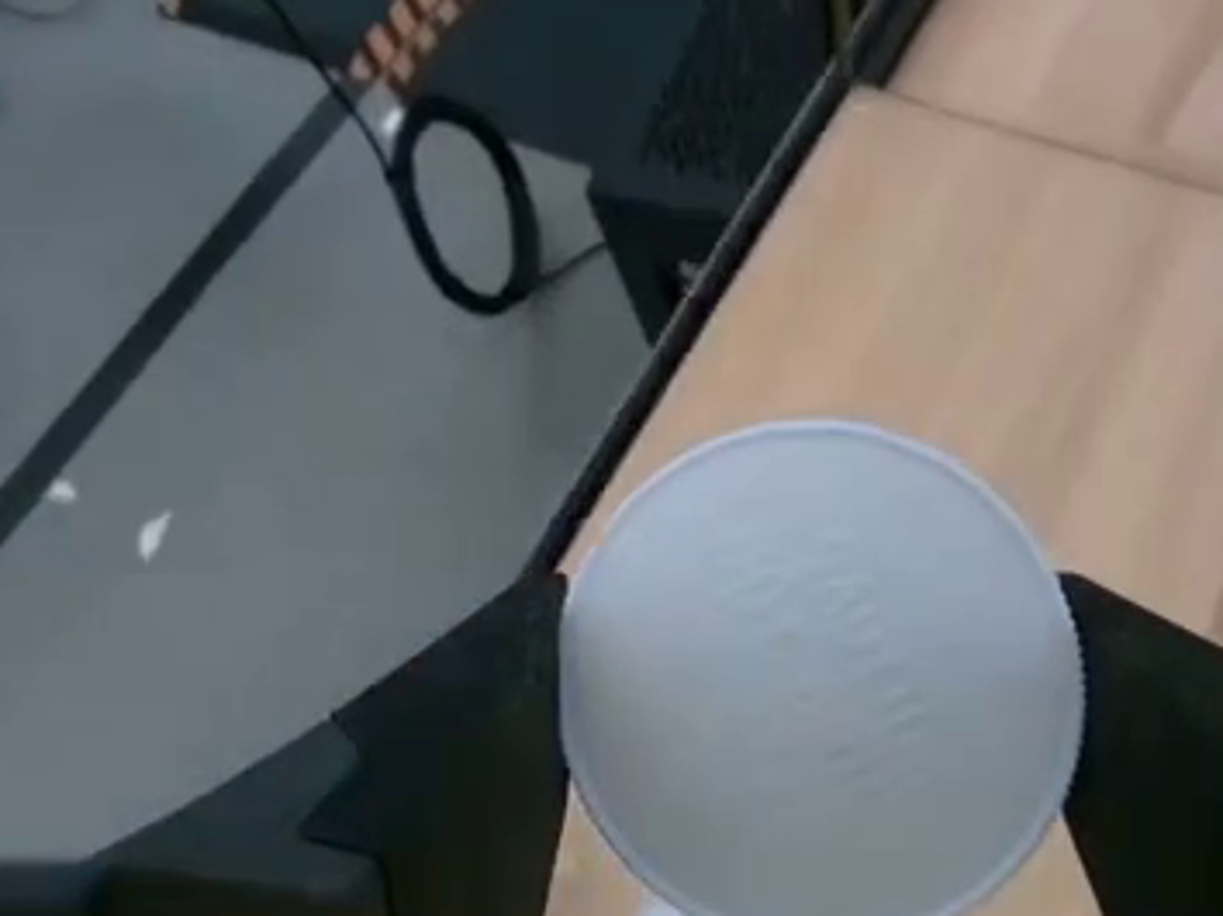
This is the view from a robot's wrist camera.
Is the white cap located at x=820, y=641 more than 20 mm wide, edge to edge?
Yep.
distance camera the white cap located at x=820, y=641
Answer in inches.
Roughly 3.5 in.
